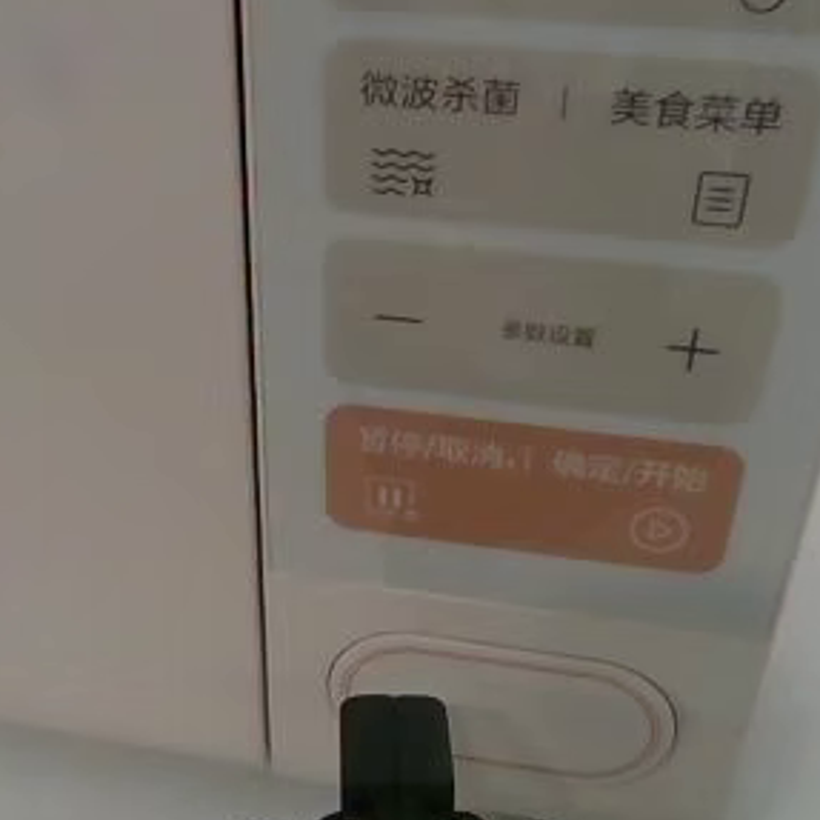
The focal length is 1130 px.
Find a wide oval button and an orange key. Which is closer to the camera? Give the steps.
Wide oval button: at (552, 718), depth ~ 18.7 cm
Orange key: at (535, 487), depth ~ 16.3 cm
Comparison: 16.3 < 18.7
Answer: orange key
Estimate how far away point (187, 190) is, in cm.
15.1
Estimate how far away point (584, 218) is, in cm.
14.1
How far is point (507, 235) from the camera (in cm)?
14.4
